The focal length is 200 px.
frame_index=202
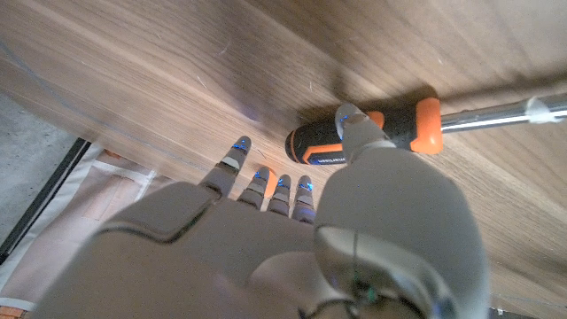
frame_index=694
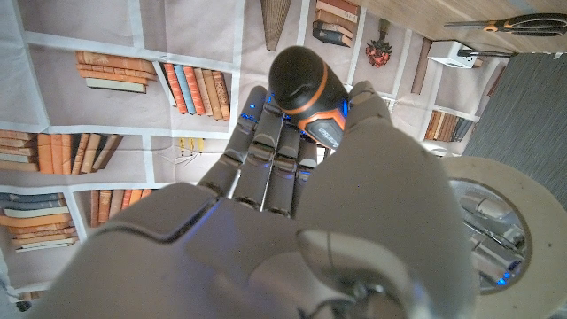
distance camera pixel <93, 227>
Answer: 533 mm
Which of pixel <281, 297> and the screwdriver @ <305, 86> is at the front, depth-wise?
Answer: Pixel <281, 297>
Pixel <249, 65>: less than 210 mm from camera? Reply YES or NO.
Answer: NO
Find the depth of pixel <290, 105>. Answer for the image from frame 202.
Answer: 175 mm
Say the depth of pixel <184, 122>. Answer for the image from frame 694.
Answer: 485 mm
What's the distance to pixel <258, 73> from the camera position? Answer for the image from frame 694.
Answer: 488 mm
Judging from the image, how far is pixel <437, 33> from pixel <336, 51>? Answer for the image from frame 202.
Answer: 51 mm
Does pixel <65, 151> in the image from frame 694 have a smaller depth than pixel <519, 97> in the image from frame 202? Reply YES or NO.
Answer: NO
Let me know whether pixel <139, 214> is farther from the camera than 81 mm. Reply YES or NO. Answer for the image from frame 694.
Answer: NO
